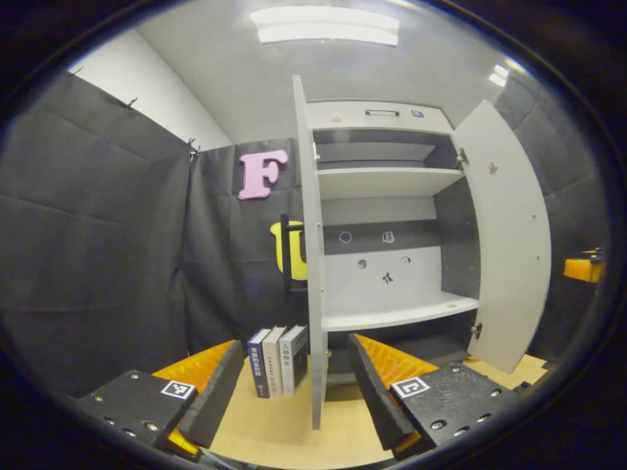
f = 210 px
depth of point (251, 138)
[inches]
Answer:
It's 103.7 in away.
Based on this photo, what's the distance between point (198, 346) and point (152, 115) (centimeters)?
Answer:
That's roughly 217.5 cm.
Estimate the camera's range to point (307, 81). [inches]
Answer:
Looks like 16.9 in.
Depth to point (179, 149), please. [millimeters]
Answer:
Around 1052 mm.
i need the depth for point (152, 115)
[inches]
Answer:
Close to 46.1 in.
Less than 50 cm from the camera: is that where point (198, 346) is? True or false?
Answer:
False
